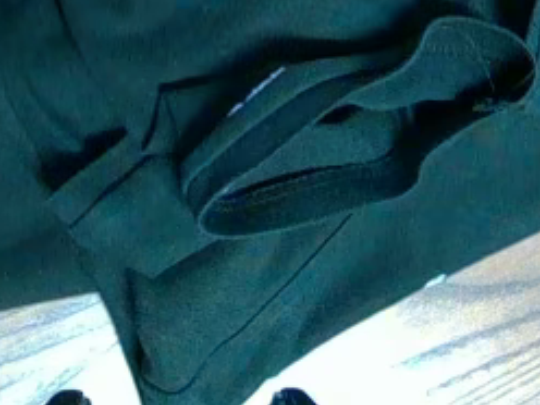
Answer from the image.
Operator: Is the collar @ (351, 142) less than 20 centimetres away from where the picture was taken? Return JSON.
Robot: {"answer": false}
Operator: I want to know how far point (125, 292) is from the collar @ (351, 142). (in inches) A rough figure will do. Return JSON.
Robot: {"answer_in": 4}
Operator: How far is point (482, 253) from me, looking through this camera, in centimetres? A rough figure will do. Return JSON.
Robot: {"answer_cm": 32}
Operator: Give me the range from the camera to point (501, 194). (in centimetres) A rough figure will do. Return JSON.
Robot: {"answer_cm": 32}
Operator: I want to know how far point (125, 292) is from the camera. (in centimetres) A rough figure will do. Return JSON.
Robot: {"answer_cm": 27}
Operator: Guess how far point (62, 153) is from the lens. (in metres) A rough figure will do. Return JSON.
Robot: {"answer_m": 0.28}
